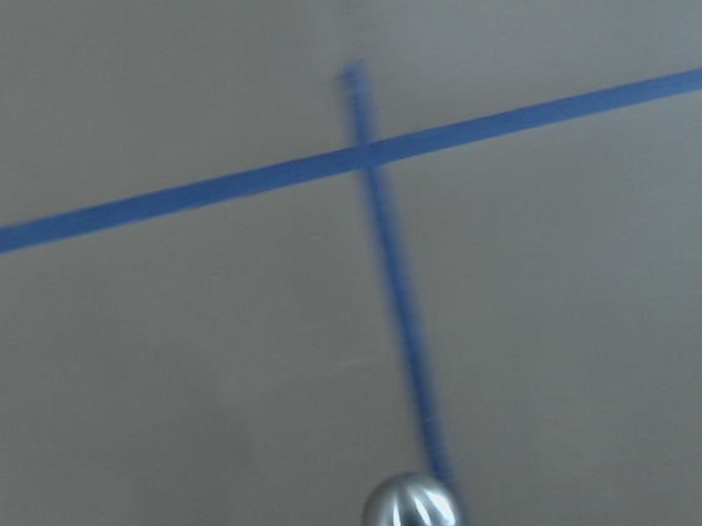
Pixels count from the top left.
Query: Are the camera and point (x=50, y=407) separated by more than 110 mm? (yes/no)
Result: yes
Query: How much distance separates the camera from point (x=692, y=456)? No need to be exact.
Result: 253 mm
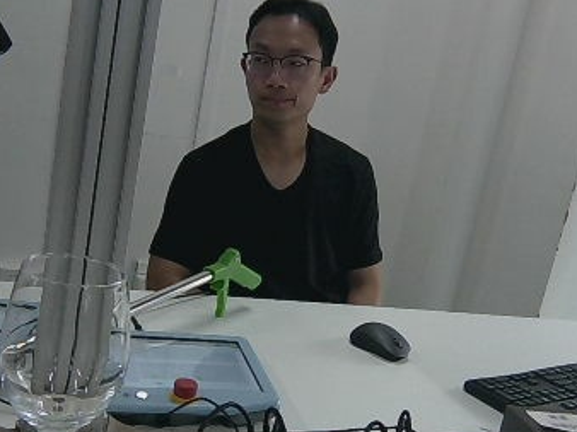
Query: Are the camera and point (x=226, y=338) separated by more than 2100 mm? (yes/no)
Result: no
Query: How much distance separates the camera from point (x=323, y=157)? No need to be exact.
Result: 1694 mm
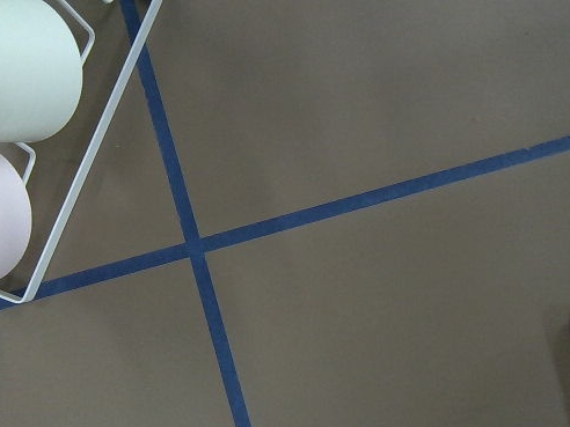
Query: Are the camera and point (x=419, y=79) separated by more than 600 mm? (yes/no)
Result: no
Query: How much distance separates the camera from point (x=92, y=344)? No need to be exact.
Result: 347 mm
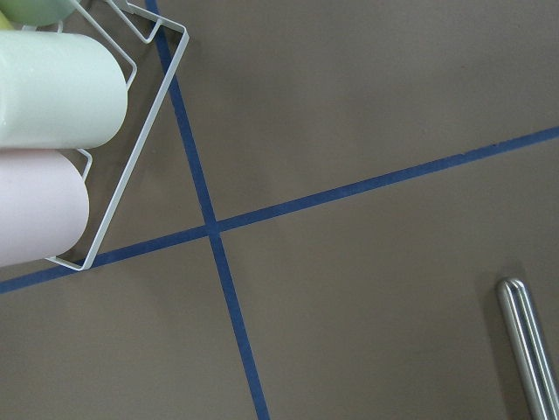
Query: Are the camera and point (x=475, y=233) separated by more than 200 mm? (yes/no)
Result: yes
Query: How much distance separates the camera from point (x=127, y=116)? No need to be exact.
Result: 357 mm
